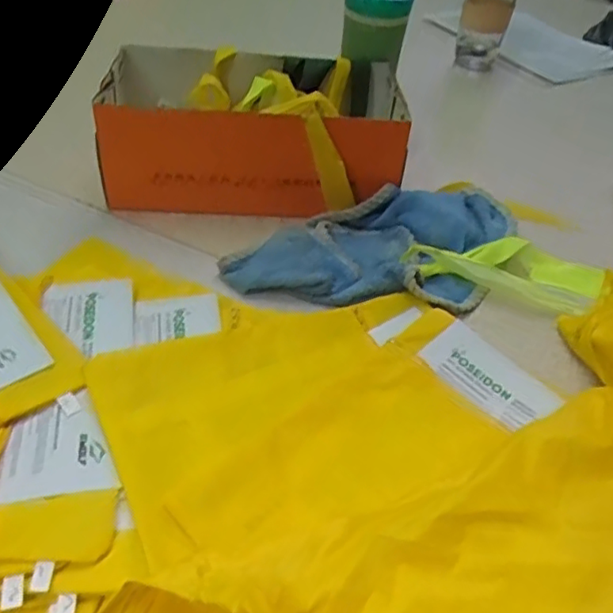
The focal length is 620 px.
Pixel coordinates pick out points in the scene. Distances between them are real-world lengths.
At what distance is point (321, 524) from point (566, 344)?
11.81 inches

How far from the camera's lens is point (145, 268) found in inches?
22.15

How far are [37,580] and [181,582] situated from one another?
0.253 feet

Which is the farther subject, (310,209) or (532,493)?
(310,209)

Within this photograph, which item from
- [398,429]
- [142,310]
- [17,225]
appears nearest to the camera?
[398,429]

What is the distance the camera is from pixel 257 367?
461 millimetres

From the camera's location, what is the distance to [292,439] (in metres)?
0.43

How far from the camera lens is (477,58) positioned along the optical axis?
0.98 metres

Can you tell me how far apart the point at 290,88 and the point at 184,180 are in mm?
154

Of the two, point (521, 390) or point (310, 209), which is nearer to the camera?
point (521, 390)

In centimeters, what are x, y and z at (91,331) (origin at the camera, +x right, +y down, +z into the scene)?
(-16.3, 1.9, 46.8)

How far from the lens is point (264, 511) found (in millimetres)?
375

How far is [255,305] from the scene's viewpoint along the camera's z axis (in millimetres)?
541

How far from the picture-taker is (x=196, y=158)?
0.60 metres

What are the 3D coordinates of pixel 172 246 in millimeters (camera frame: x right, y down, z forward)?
(-129, -58, 594)

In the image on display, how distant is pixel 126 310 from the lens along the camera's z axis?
1.619ft

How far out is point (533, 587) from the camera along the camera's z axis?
33.1 centimetres

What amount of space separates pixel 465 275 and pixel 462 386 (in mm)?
132

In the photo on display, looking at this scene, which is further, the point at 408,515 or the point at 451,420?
the point at 451,420

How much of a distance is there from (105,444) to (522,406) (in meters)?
0.31

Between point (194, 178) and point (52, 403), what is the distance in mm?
289

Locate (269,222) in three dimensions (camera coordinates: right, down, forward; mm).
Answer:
(-37, -85, 626)

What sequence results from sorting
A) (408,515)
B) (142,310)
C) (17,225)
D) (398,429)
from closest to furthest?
(408,515) < (398,429) < (142,310) < (17,225)
